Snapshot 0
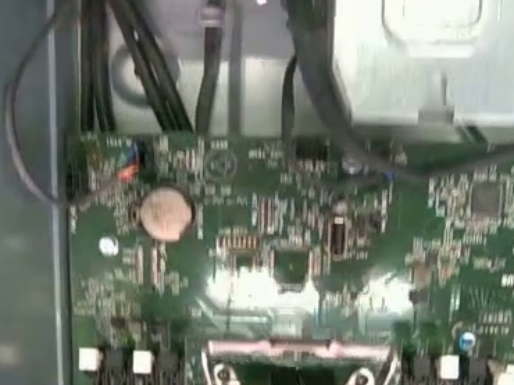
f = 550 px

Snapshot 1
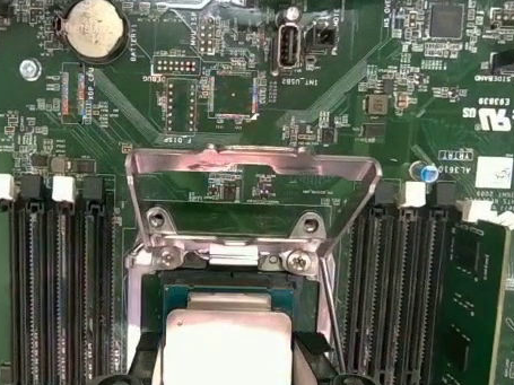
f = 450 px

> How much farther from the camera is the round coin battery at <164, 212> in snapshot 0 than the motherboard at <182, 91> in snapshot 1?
5.1 cm
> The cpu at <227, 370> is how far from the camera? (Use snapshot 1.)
15.1 cm
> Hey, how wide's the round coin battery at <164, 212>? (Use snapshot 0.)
2.0 cm
